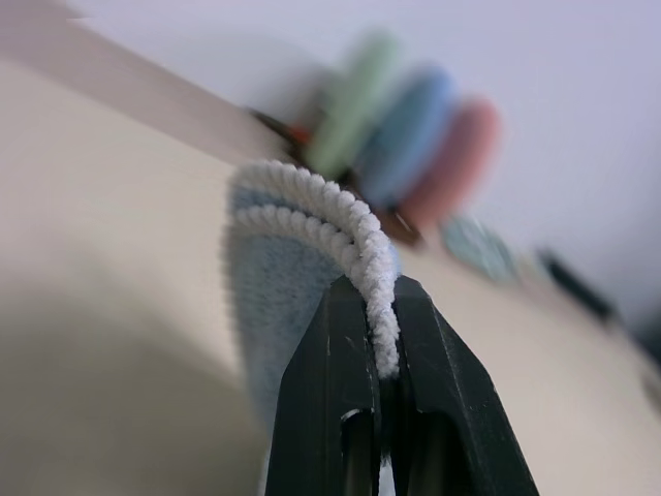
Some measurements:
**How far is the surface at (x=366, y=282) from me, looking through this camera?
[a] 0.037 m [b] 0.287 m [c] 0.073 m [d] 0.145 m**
c

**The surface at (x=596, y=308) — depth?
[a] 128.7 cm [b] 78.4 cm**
b

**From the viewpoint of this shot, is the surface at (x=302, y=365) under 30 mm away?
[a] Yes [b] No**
b

